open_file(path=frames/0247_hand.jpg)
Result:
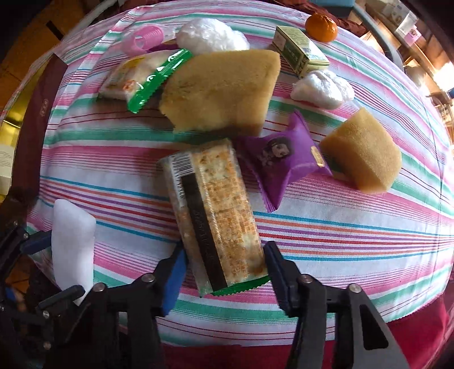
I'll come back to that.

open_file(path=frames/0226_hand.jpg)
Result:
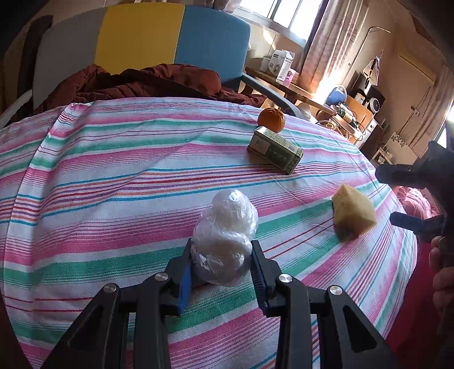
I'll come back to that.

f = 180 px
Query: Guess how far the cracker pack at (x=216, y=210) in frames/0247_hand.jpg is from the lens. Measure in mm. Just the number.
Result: 109
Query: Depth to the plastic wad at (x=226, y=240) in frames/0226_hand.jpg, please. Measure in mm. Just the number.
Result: 99
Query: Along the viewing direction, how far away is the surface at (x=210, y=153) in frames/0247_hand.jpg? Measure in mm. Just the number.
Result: 112
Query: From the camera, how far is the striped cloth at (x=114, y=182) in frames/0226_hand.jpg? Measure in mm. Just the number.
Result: 134
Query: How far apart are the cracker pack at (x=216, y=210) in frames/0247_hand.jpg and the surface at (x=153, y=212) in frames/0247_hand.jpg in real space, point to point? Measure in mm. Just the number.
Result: 56
